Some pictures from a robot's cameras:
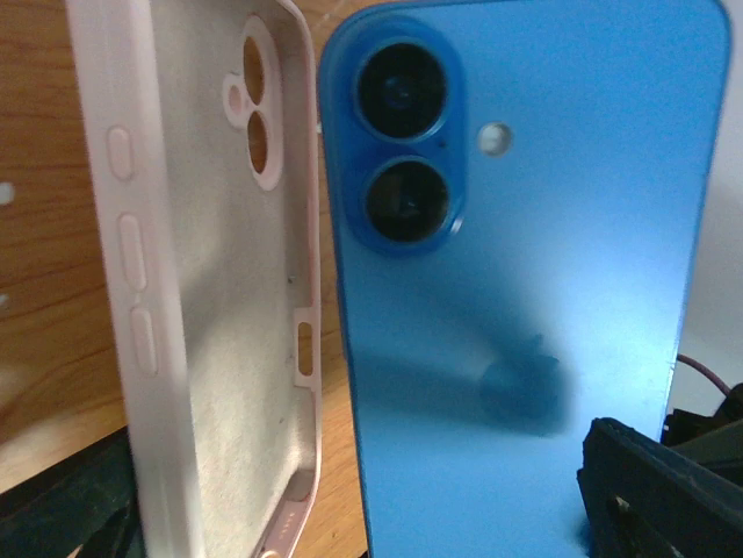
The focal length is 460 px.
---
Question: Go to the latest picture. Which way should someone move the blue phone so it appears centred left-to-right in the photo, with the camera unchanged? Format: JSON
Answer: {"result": "left"}

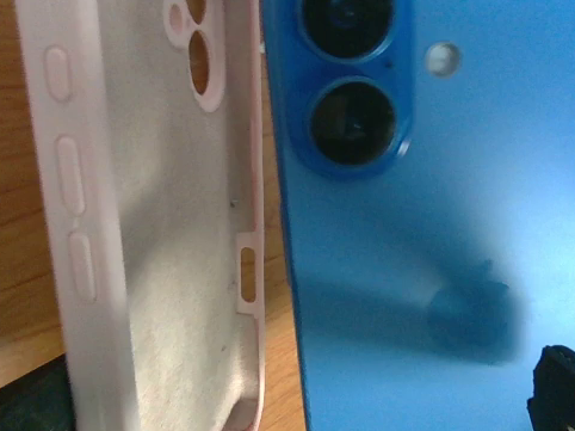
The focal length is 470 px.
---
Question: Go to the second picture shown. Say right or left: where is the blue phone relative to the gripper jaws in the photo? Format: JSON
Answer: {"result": "right"}

